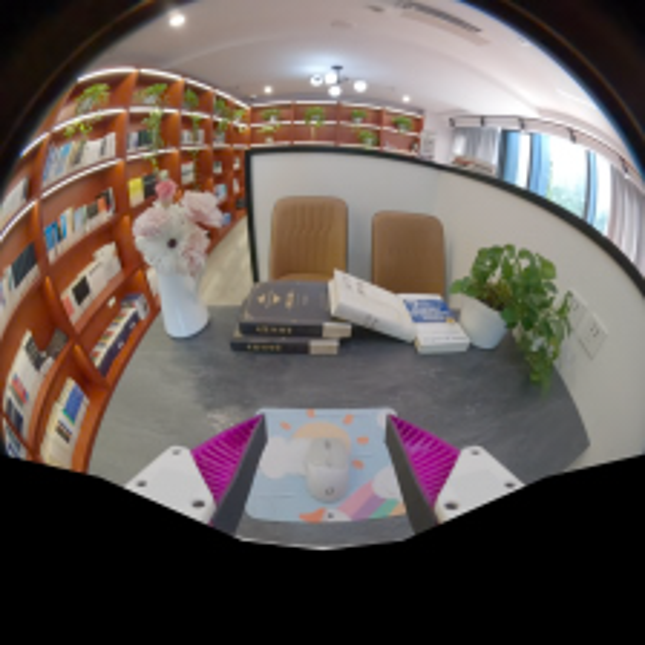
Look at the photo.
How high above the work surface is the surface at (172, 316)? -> Approx. 0.060 meters
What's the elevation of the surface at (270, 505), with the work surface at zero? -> Approx. 0.000 meters
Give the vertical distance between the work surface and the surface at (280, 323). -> Approx. 0.062 meters
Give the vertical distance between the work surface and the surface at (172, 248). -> Approx. 0.238 meters
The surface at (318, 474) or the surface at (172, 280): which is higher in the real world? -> The surface at (172, 280)
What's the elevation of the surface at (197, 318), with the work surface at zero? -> Approx. 0.034 meters
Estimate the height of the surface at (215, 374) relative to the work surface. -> Approx. 0.000 meters
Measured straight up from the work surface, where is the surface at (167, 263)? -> Approx. 0.214 meters
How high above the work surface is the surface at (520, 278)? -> Approx. 0.236 meters
